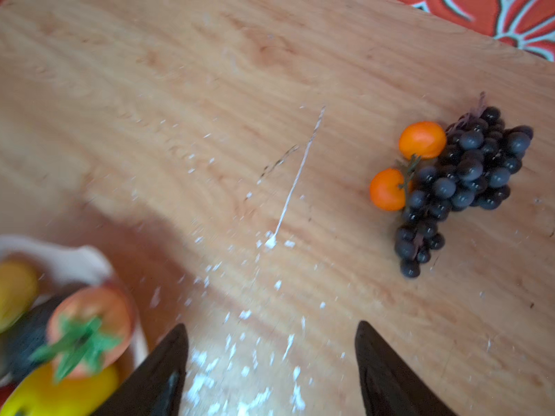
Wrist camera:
Q: Has the spot at (79, 81) got more than 30 inches of space between it and the camera?
A: no
Q: Does the spot at (5, 192) appear closer to the camera than the spot at (279, 340) in this picture?
A: no
Q: In three-dimensional space, how far apart are the spot at (5, 192) and the spot at (79, 81)? I need it in inches. Number only.
A: 7
Q: I want to know how far the spot at (518, 140) is from the camera. I need it in inches. Number only.
A: 9
